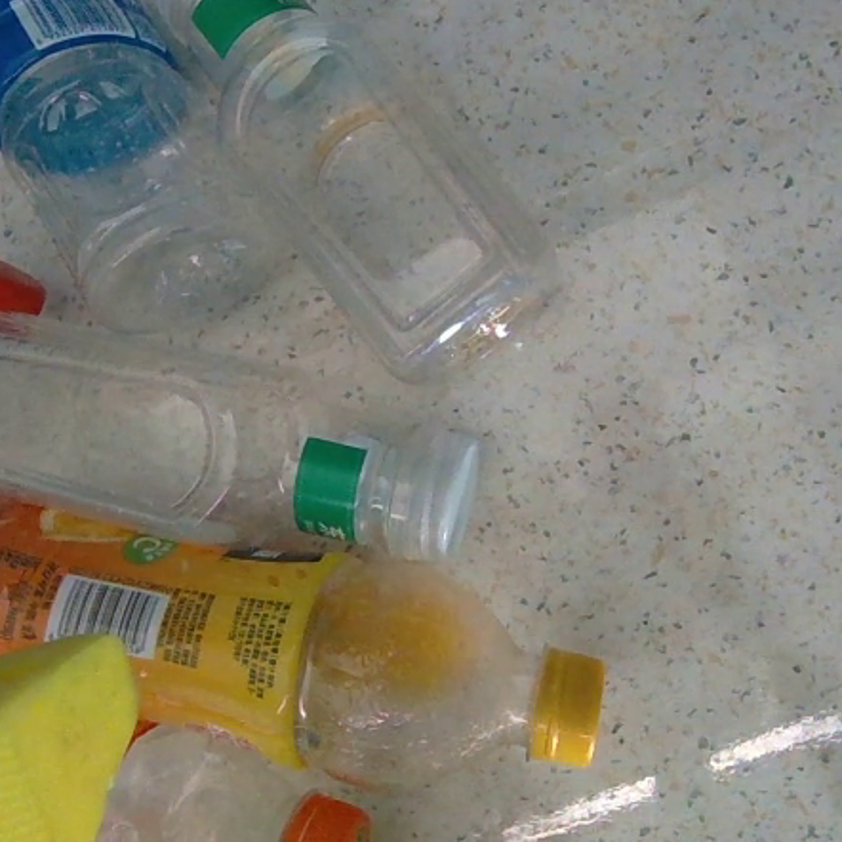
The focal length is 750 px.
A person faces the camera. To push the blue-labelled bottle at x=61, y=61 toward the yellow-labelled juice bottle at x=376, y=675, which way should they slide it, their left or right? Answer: Left.
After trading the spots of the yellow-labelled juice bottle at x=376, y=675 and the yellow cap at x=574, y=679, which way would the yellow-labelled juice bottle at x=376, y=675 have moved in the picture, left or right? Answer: Right.
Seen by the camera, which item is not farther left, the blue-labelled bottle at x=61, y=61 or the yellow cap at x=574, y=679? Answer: The yellow cap.
